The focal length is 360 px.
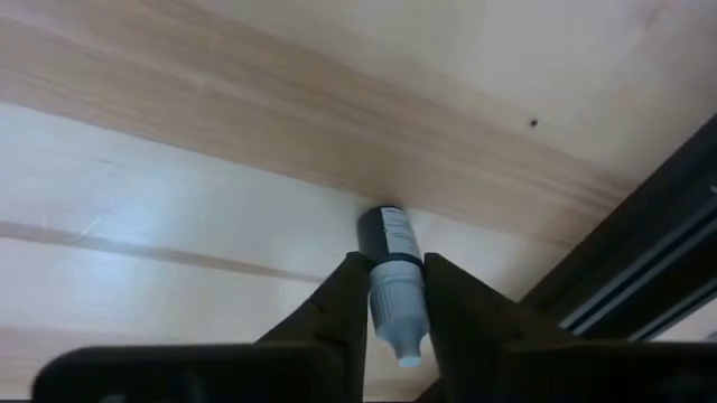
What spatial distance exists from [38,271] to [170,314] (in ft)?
0.14

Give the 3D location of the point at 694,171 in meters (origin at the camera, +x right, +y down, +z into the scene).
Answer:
(0.115, -0.011, 0.123)

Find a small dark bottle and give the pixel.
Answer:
[392, 284]

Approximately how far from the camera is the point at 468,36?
8.8cm

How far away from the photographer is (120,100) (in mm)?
82

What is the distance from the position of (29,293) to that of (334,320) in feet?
0.36

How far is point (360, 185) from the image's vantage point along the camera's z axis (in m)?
0.11

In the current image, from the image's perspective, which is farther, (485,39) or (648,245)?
(648,245)

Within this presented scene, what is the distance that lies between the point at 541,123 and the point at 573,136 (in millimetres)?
14

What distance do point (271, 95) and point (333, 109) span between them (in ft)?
0.05

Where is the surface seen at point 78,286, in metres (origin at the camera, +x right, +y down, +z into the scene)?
(-0.090, 0.027, 0.115)

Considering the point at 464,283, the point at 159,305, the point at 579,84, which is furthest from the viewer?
the point at 159,305

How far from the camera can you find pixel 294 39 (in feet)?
0.27

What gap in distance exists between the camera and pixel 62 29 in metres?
0.07

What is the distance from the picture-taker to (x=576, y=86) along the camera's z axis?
0.335 ft

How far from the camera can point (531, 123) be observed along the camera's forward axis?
0.352 feet

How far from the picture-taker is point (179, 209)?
10.4cm

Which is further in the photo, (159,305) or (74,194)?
(159,305)
